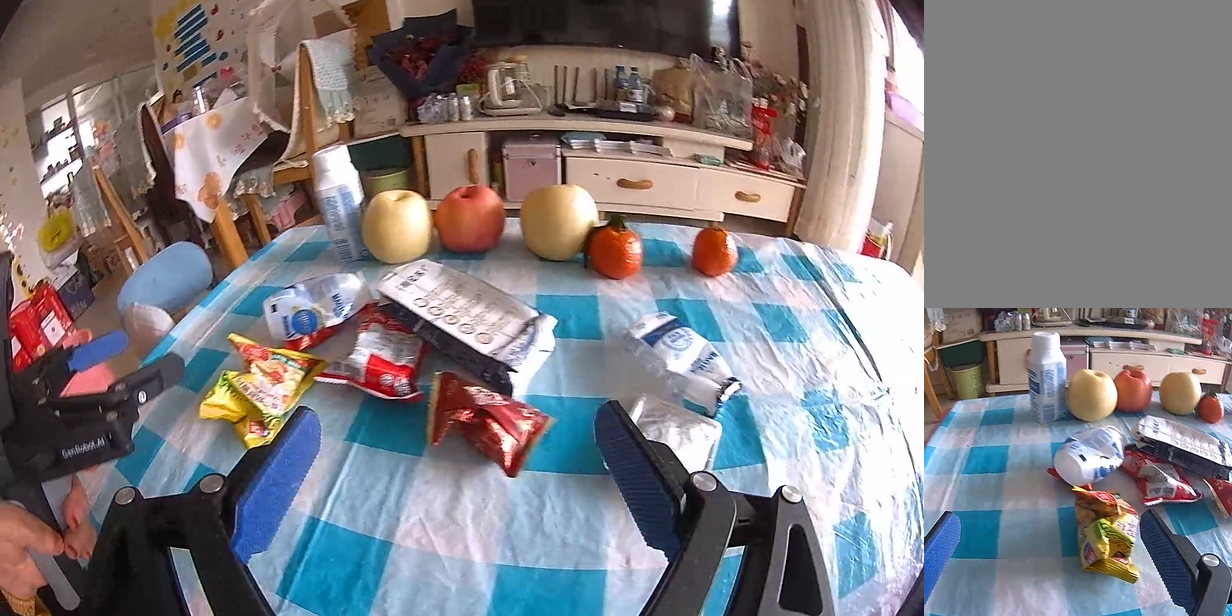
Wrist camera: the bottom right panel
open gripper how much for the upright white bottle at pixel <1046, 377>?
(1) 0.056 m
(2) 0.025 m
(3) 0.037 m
(1)
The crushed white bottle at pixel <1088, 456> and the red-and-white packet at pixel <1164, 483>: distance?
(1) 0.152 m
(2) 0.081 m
(2)
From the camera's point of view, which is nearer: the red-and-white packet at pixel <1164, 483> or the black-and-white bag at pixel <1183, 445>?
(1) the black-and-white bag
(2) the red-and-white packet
(2)
